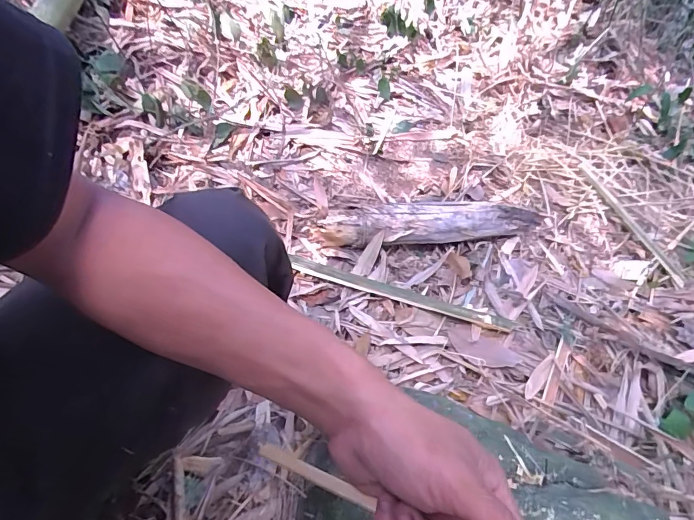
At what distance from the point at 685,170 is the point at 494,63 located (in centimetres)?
67.1

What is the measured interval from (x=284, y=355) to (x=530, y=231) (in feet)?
2.99

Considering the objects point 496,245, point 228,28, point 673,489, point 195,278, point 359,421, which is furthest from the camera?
point 228,28

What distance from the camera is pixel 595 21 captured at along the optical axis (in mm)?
1370

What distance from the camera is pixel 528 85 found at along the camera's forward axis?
130.9 cm

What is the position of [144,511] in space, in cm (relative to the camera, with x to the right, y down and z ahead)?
(-25.4, 31.9, 56.2)

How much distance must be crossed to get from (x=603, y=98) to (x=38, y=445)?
1.61 m

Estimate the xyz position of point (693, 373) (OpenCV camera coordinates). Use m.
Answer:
(0.687, 0.225, 0.777)

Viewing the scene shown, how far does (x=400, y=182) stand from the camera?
43.88 inches

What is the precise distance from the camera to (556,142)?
1227 mm

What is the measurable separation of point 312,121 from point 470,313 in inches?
27.79

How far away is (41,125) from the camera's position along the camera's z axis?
25.4 cm

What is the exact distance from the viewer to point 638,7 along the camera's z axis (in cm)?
137.0

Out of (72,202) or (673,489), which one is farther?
(673,489)

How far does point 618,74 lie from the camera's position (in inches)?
53.54

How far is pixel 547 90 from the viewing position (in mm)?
1307

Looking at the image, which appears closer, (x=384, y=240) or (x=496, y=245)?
(x=384, y=240)

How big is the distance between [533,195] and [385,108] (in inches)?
20.13

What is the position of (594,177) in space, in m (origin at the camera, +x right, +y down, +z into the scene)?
(0.695, -0.232, 1.126)

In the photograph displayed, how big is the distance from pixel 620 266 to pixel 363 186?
0.67 m

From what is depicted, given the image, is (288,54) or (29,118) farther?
(288,54)

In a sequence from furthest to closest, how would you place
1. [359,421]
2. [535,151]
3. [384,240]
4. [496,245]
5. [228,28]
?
[228,28], [535,151], [496,245], [384,240], [359,421]

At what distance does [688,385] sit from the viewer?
79.0 cm
